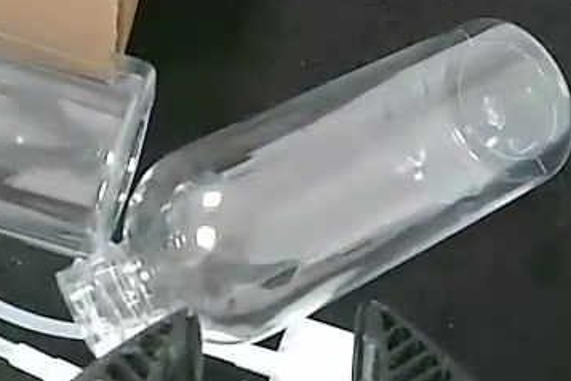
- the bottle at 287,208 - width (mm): 42
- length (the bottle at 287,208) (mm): 114
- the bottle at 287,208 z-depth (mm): 140
